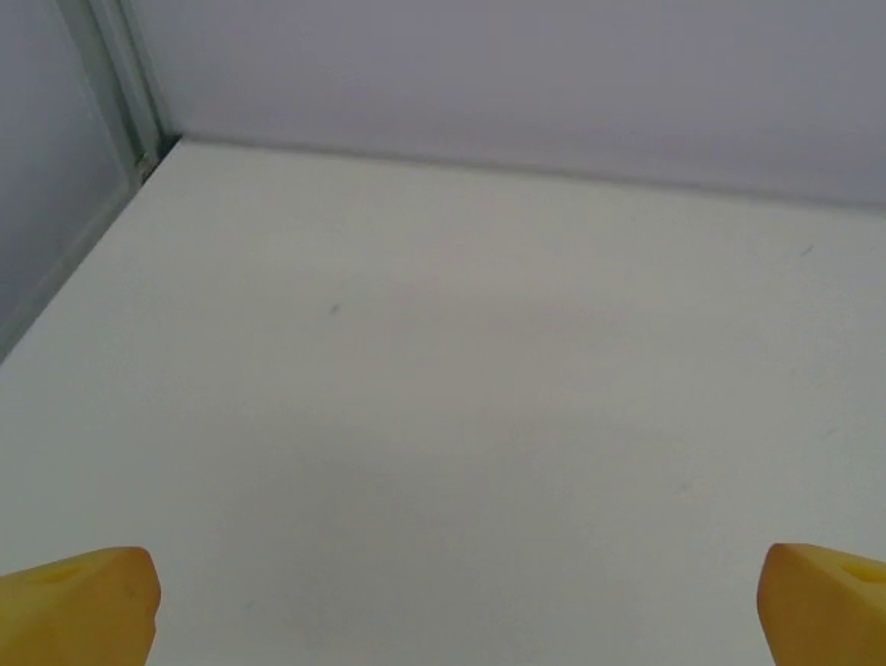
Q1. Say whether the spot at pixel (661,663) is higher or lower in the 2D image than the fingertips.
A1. In the 2D image, the spot at pixel (661,663) appears lower than the fingertips.

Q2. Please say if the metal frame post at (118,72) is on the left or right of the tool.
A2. It's left for the metal frame post at (118,72).

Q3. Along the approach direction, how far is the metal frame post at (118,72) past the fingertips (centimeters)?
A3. Still 34.9 centimetres.

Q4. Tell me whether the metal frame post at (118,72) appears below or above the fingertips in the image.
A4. In the image, the metal frame post at (118,72) is above the fingertips.

